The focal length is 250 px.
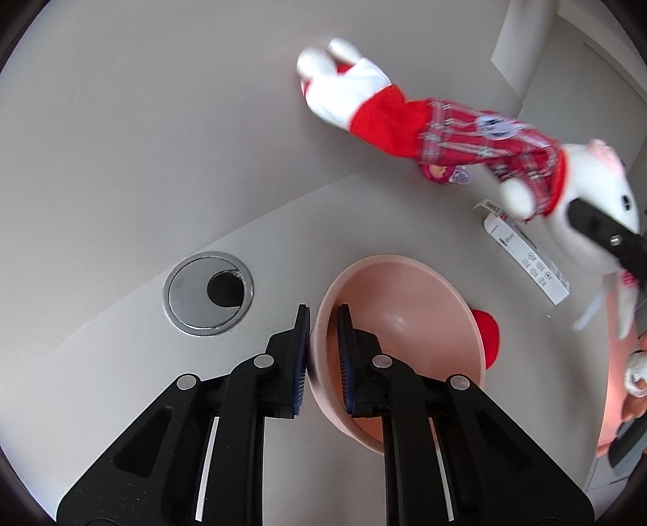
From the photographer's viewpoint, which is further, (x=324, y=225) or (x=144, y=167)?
(x=324, y=225)

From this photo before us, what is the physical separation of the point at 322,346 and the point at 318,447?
8.1cm

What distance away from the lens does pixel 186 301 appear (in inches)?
5.82

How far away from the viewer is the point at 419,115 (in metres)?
0.11

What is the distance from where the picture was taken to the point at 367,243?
0.684 ft

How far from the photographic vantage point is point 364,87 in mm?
112

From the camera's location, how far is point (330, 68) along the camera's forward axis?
0.363 ft

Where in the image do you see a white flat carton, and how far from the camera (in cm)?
[530, 259], 21.9 cm

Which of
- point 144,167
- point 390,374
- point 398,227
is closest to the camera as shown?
point 390,374

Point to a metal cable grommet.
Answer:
[208,293]

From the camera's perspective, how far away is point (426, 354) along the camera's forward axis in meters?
0.12

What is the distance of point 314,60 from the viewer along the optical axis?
0.350 ft

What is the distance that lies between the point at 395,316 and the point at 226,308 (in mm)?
105

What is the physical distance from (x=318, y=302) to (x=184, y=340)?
0.307 ft

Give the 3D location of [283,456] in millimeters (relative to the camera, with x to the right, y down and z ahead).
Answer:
(-23, 109, 104)

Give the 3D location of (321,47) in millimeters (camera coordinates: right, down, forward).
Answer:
(-2, -137, 119)

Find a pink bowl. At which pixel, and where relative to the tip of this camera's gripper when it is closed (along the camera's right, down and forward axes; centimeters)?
[404,316], offset (4.3, -0.4, -0.4)

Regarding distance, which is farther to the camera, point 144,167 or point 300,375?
point 144,167

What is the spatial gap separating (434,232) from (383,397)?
0.674 ft

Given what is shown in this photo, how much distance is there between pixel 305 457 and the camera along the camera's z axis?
10.6 centimetres
